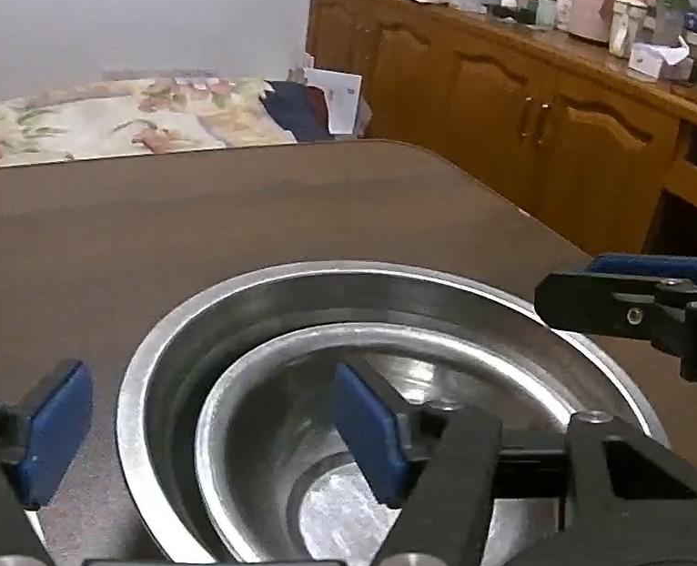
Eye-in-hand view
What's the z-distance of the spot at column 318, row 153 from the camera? 53.4 centimetres
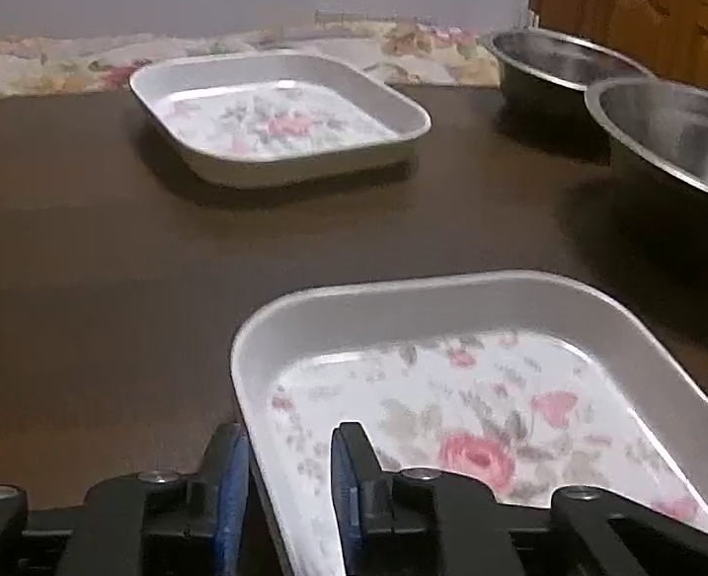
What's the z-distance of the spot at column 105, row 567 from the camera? 7.5 centimetres
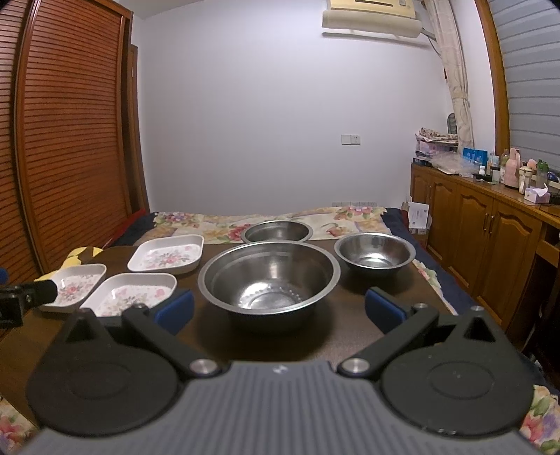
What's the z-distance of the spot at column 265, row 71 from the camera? 190.1 centimetres
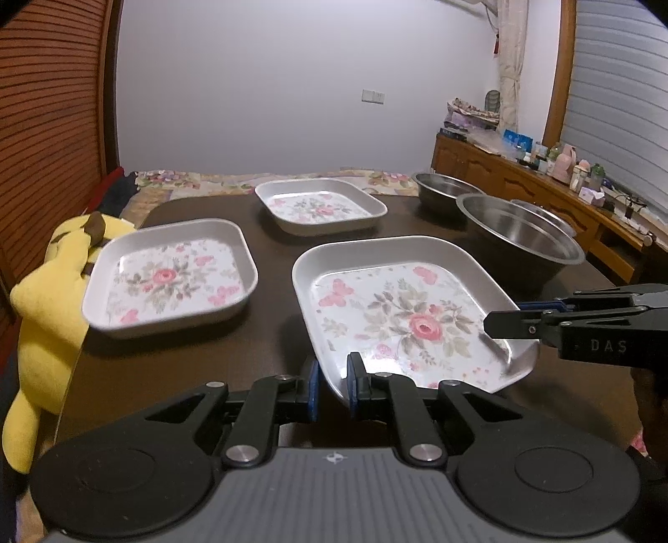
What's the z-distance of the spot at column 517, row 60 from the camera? 150.4 centimetres
